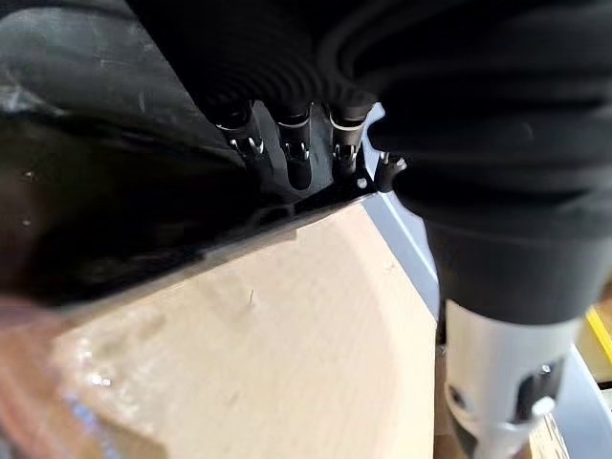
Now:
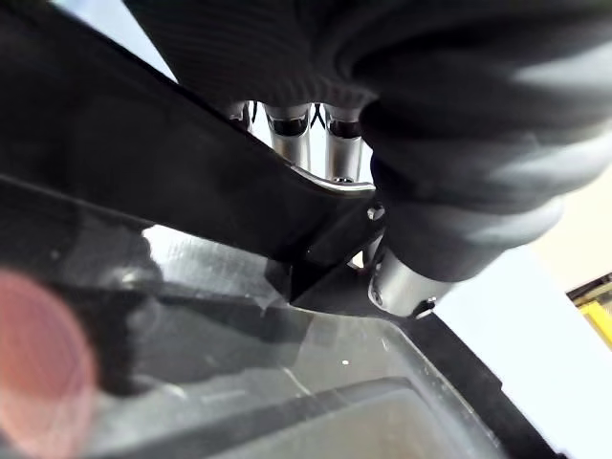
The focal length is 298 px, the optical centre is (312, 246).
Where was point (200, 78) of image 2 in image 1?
on the gripper
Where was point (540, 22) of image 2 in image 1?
on the gripper
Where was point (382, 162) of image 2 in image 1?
on the gripper
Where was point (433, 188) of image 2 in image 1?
on the gripper
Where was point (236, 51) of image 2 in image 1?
on the gripper
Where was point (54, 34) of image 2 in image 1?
out of view
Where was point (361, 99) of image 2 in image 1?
on the gripper
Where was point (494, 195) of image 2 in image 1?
on the gripper
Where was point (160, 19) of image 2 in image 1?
on the gripper
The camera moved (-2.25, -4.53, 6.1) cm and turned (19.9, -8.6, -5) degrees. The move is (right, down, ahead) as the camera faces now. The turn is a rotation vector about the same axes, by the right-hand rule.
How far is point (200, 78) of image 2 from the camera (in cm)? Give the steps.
In image 1: it moves with the camera, so can't triangulate
Depth ≈ 8.7 cm
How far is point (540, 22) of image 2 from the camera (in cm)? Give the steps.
In image 1: it moves with the camera, so can't triangulate
Depth ≈ 4.0 cm
